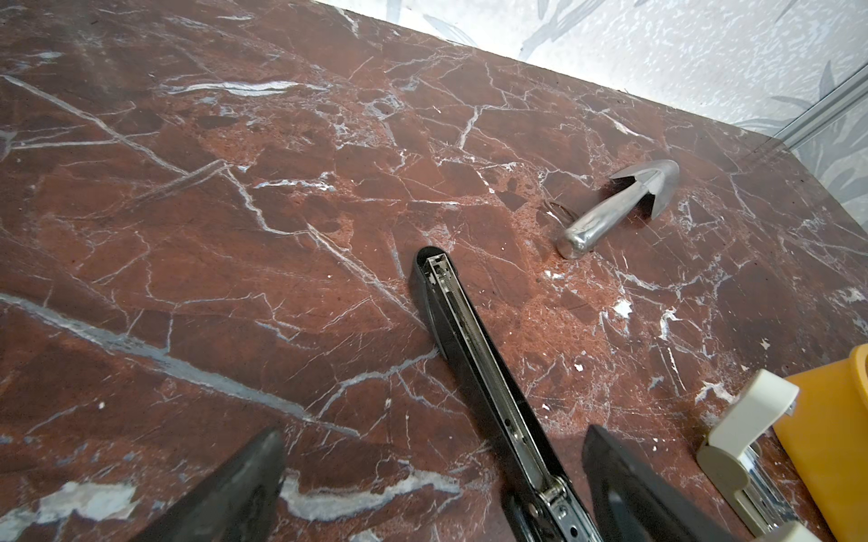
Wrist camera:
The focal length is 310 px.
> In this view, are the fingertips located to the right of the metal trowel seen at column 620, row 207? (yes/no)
no
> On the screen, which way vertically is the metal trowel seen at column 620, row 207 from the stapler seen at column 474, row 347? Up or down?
up
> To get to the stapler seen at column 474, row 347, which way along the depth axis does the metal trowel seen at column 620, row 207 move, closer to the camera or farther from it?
closer
